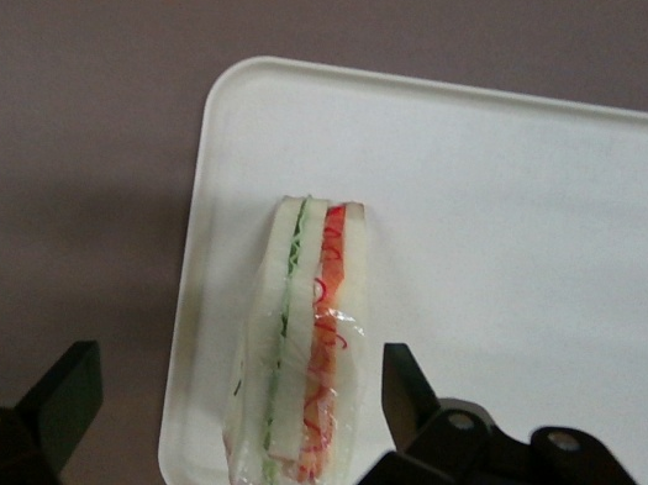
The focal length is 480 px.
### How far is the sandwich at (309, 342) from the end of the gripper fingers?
48 millimetres

